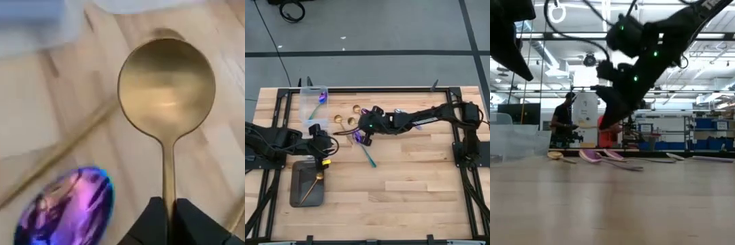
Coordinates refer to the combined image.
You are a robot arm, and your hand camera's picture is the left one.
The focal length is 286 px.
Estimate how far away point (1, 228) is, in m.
0.157
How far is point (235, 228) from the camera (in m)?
0.184
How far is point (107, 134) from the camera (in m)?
0.193
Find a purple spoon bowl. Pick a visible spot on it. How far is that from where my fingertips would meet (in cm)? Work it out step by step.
Where the fingertips would meet: at (175, 208), depth ≈ 10.9 cm
Purple spoon bowl: at (63, 217), depth ≈ 14.0 cm
Forward = object depth − fingertip depth = 14.0 − 10.9 = 3.1 cm
Right of the fingertips ≈ -5.2 cm
Down from the fingertips ≈ 1.0 cm
Straight-line distance = √(forward² + right² + down²) = √(3.1² + (-5.2)² + 1.0²) = 6.1 cm
